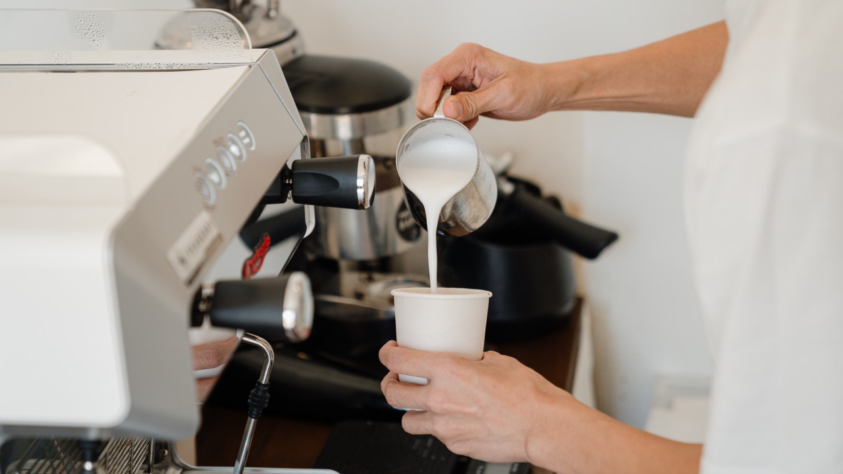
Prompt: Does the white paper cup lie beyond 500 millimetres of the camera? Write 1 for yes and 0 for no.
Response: 1

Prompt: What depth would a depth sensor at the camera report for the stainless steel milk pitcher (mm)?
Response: 1072

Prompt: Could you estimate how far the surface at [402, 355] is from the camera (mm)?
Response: 969

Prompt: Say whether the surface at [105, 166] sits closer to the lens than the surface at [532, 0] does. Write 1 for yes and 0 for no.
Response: 1

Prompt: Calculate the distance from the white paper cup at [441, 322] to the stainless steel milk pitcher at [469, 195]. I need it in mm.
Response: 165

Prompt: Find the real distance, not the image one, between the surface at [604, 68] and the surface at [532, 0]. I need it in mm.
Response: 305

